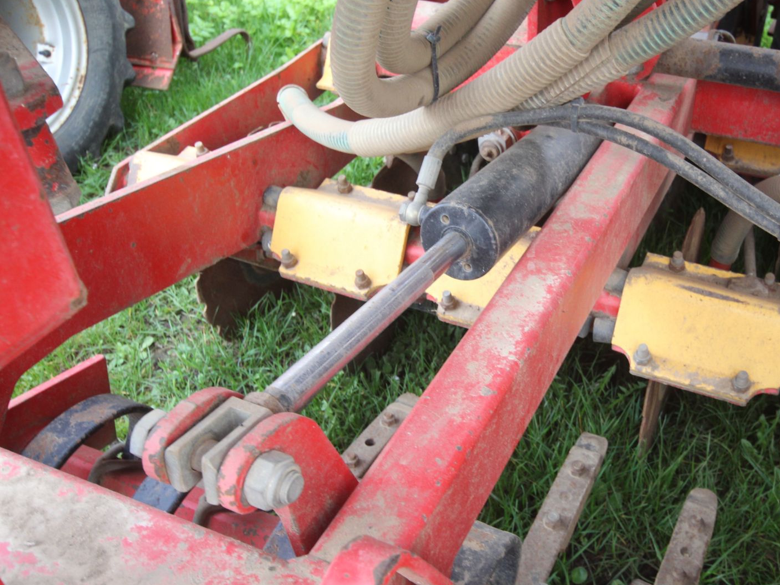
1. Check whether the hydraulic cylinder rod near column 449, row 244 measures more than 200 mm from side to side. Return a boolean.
False
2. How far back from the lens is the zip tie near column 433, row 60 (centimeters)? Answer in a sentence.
In camera coordinates, the zip tie near column 433, row 60 has a depth of 157.6 cm.
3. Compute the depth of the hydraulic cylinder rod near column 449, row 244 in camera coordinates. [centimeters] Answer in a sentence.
From the viewpoint of this photo, the hydraulic cylinder rod near column 449, row 244 is 146.1 cm away.
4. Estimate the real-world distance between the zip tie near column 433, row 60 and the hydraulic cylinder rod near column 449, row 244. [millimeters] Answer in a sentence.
The vector from the zip tie near column 433, row 60 to the hydraulic cylinder rod near column 449, row 244 has a length of 297 mm.
